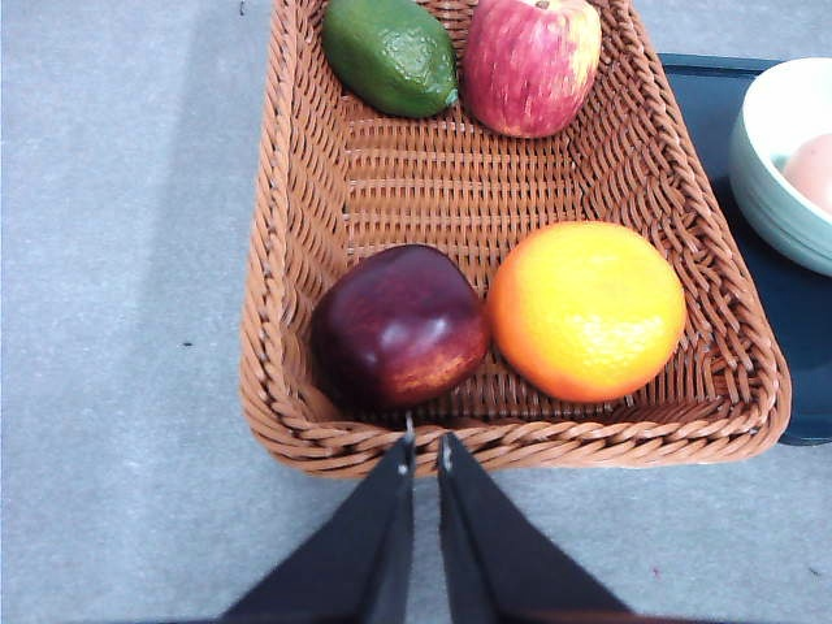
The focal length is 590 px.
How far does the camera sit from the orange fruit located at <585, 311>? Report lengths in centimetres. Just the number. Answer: 21.5
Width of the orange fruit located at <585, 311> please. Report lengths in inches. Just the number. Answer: 2.9
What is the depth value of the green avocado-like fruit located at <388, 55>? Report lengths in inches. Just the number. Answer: 11.8
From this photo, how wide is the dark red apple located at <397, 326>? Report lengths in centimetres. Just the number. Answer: 7.0
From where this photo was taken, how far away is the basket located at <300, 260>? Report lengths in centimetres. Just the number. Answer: 23.7
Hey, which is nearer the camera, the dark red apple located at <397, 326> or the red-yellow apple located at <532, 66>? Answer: dark red apple
